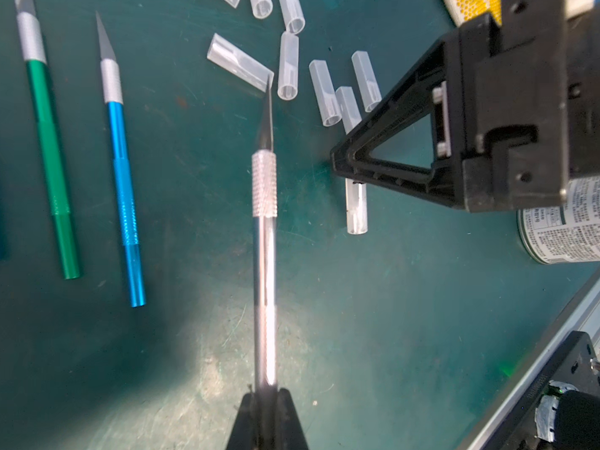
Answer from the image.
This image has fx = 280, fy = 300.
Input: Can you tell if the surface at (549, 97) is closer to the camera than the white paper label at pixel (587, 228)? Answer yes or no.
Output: yes
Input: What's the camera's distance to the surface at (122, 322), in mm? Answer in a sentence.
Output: Measured from the camera, the surface at (122, 322) is 125 millimeters away.
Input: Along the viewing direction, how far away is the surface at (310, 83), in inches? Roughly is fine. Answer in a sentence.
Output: The surface at (310, 83) appears at a camera distance of 8 inches.
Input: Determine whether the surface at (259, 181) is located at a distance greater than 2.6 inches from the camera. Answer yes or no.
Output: yes
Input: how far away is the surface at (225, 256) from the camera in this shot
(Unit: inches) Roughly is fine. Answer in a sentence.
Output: The surface at (225, 256) has a depth from the camera of 6 inches.
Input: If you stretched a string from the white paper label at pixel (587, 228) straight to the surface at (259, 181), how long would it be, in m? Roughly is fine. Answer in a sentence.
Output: The distance separating the white paper label at pixel (587, 228) and the surface at (259, 181) is roughly 0.29 meters.
